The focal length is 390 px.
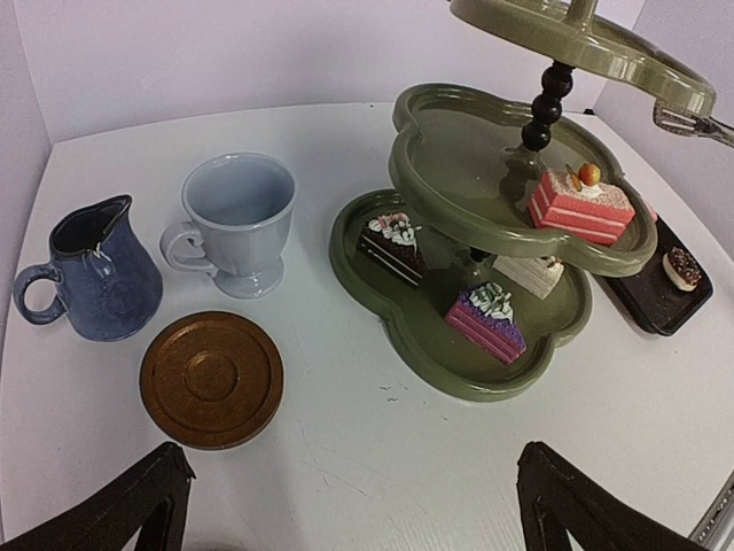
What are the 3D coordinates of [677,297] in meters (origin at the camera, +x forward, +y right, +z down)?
(0.418, 0.449, 0.041)

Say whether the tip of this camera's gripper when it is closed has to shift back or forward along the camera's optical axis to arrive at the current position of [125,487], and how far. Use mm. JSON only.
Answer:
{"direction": "back", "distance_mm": 28}

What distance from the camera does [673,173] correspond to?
67.1 centimetres

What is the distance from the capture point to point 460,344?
1.040 feet

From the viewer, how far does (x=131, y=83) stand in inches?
17.04

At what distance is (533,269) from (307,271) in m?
0.217

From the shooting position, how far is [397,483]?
245mm

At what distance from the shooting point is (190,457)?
0.764 ft

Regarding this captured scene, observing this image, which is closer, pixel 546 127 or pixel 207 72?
pixel 546 127

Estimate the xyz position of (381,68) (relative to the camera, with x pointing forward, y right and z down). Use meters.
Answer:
(0.568, 0.040, -0.319)

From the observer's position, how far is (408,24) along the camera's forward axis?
1.699 ft

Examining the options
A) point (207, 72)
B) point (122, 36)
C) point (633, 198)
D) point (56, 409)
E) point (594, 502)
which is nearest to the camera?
point (594, 502)

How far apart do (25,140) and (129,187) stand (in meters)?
0.170

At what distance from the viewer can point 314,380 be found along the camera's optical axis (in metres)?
0.287

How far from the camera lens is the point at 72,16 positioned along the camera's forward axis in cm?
32.4

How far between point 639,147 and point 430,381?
856 mm

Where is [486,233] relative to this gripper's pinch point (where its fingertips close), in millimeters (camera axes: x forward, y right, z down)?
(116, 73, -72)

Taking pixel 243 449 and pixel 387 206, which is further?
pixel 387 206

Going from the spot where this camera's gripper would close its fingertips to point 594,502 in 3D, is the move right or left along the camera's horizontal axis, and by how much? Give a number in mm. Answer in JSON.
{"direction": "right", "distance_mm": 49}

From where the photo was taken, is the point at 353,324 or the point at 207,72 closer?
the point at 353,324

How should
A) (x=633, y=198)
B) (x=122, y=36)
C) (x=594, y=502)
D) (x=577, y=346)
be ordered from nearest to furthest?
(x=594, y=502)
(x=633, y=198)
(x=577, y=346)
(x=122, y=36)

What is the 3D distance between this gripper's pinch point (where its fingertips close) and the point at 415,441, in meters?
0.195

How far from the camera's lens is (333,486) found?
0.238 m

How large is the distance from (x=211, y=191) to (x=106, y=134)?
30.5cm

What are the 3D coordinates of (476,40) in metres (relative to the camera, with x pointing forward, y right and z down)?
(0.575, 0.208, -0.392)

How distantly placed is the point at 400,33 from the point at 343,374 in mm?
506

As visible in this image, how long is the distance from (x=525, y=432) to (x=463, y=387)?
69 mm
